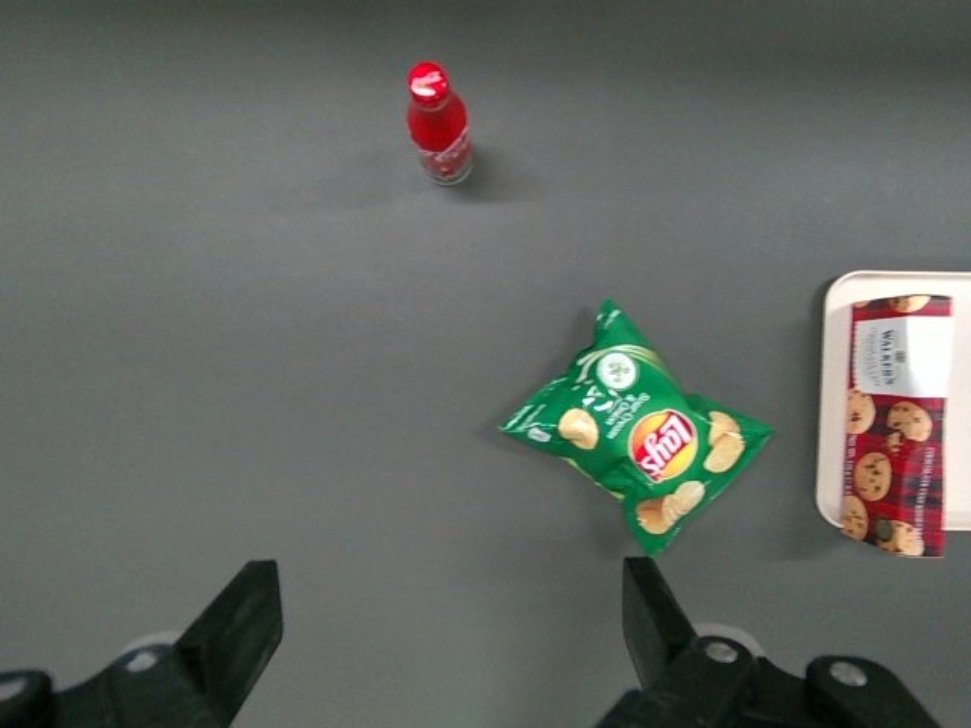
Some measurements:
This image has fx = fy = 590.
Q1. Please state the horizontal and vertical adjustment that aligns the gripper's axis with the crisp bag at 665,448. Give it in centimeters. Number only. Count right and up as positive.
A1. (17.2, -7.7)

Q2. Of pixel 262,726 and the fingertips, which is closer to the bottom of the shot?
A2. pixel 262,726

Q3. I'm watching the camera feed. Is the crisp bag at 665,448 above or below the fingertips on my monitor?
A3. above

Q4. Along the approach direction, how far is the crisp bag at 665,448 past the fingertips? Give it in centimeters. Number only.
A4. 35.8

